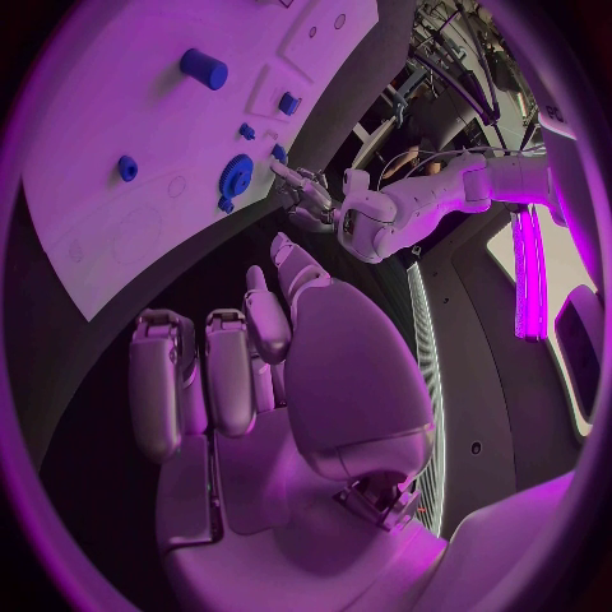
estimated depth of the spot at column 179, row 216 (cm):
17.5
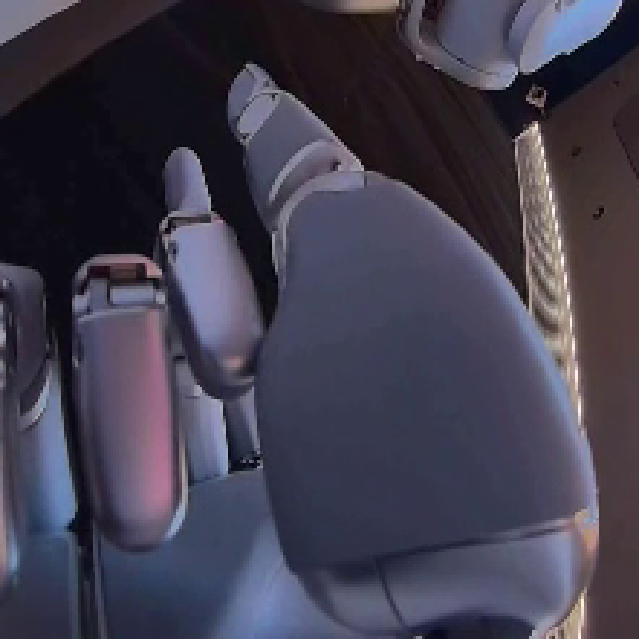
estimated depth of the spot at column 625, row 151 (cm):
183.2
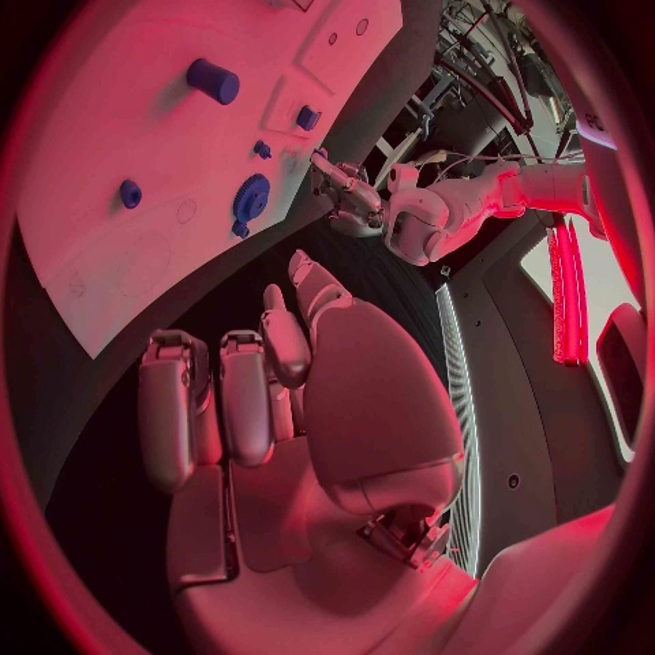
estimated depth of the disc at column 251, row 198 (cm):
20.8
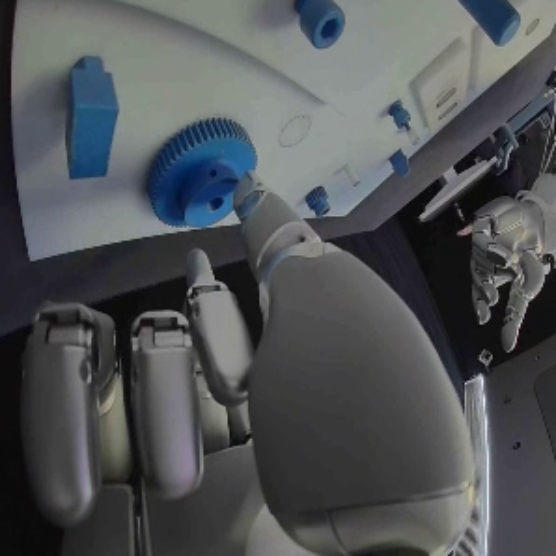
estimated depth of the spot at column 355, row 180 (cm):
23.2
